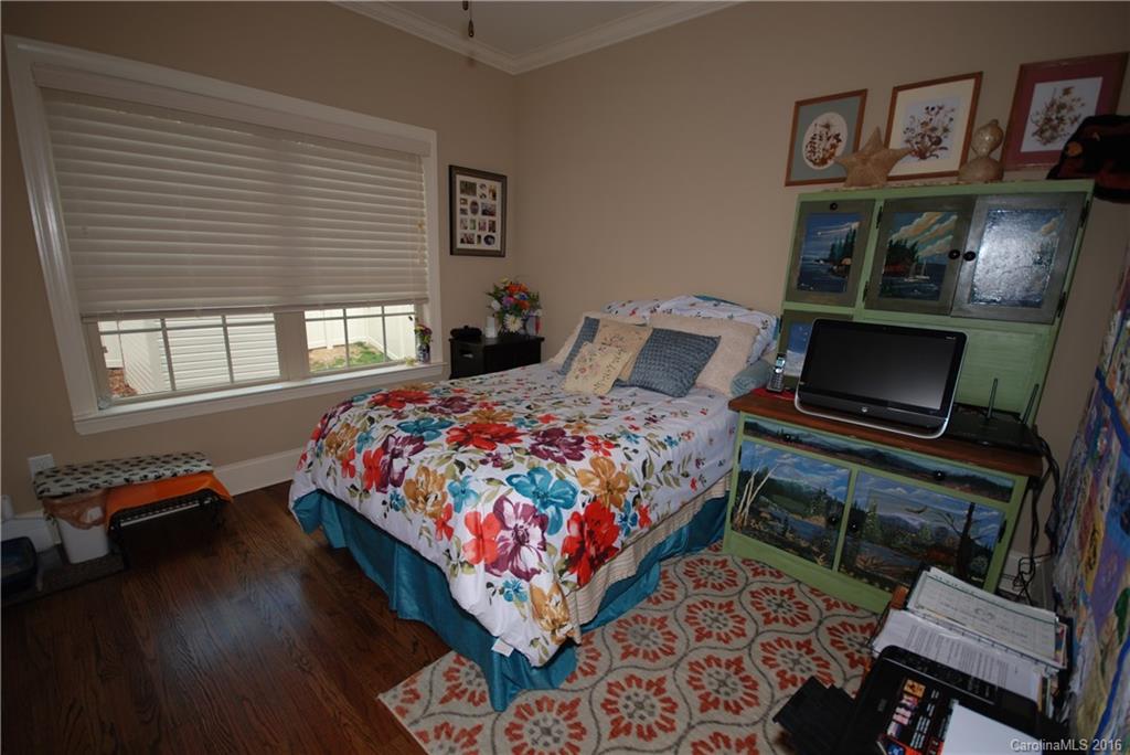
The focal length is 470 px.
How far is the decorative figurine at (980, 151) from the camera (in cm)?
193.0
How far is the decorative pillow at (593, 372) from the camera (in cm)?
255.3
